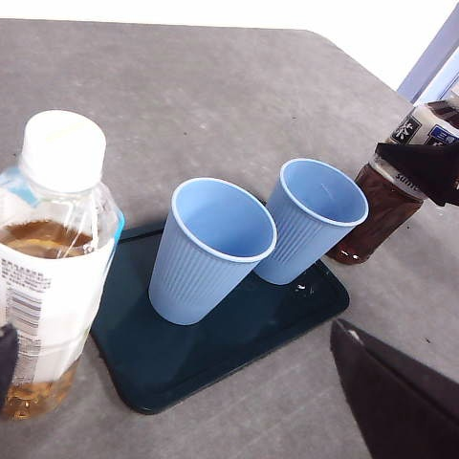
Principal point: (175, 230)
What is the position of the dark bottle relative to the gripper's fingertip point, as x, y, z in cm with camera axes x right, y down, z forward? (22.3, -12.1, 24.2)
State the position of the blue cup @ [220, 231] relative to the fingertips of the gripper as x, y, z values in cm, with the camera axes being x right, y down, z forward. (3.7, -2.8, 24.6)
